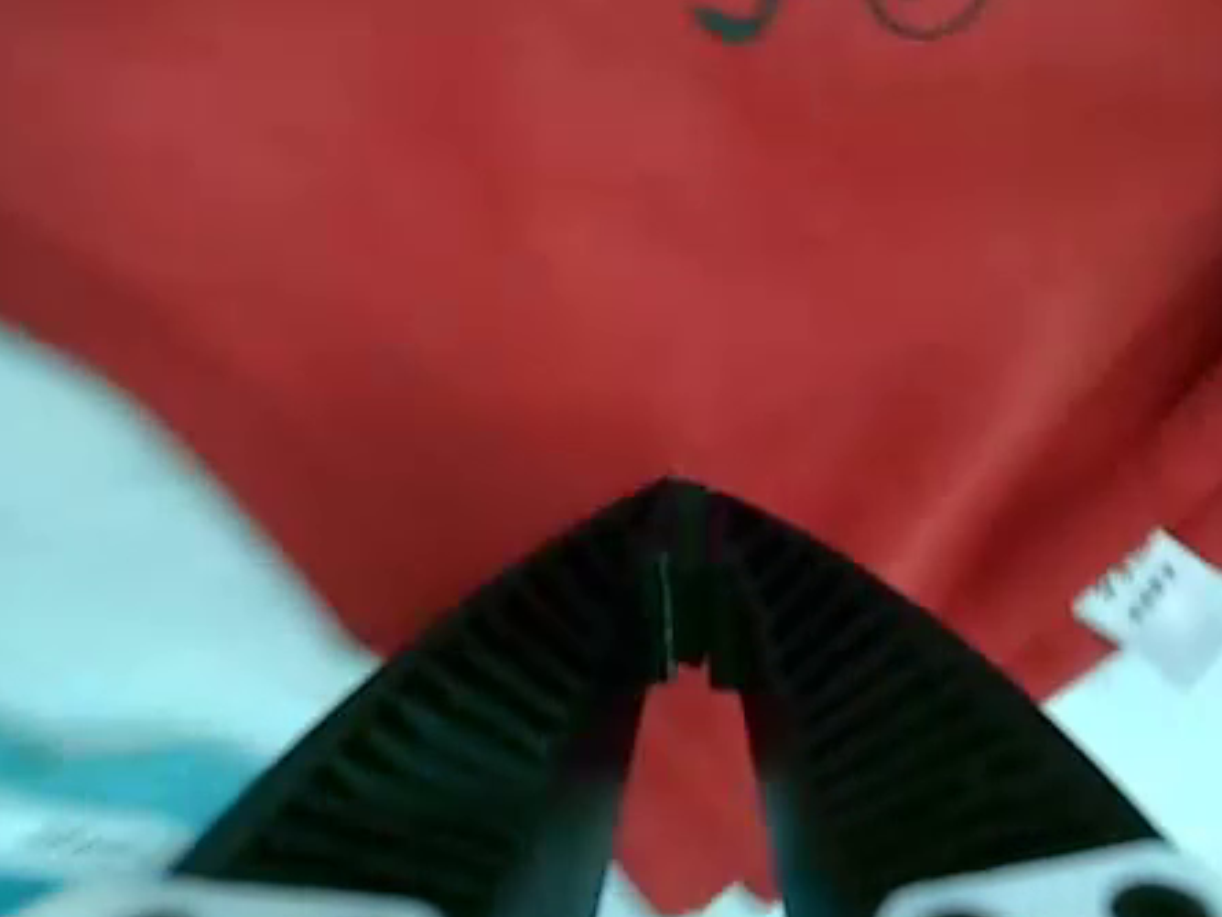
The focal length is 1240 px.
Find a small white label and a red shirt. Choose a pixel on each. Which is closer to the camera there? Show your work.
Small white label: at (1157, 605), depth ≈ 15.3 cm
Red shirt: at (794, 179), depth ≈ 13.2 cm
Comparison: 13.2 < 15.3
Closer: red shirt
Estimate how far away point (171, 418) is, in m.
0.141
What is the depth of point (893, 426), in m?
0.142
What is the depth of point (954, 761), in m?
0.090
